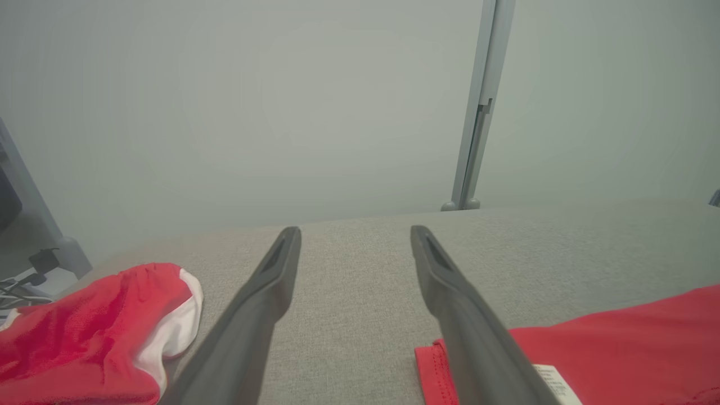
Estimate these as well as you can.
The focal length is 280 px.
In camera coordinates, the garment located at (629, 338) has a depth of 20.5 centimeters.
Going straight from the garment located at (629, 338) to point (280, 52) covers 63.3 centimeters.
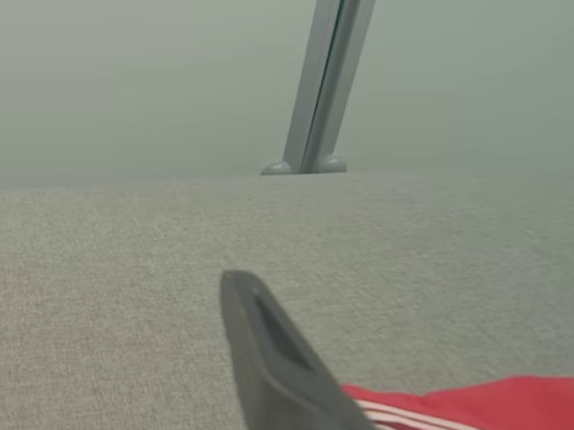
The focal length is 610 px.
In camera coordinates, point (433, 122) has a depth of 83.8 centimeters.
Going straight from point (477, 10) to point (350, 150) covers 20.9 centimeters.
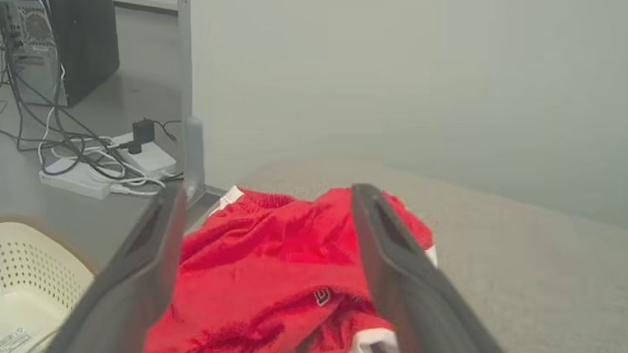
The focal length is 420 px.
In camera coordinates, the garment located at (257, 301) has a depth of 23.7 centimeters.
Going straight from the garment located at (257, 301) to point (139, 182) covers 90.5 centimeters.
